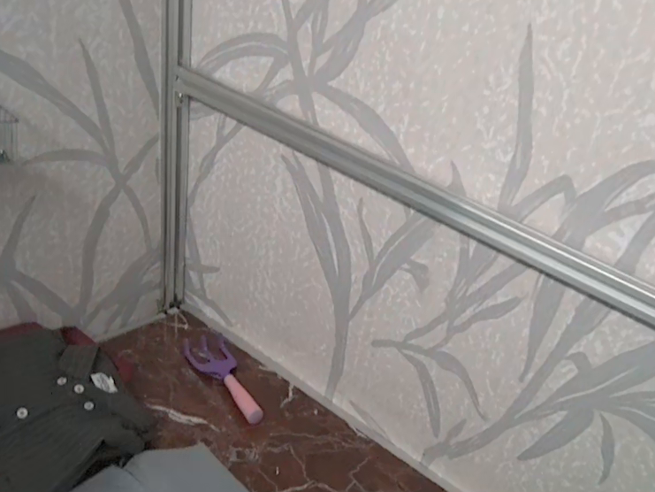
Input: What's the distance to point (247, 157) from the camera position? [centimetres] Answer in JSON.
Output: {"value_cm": 102.9}
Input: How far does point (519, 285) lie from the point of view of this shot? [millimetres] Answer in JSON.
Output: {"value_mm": 757}
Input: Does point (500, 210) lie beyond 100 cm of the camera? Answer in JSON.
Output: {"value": false}
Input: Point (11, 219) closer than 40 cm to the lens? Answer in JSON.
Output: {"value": false}
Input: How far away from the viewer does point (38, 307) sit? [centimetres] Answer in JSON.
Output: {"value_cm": 103.6}
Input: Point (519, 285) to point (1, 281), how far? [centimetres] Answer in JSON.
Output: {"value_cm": 77.4}
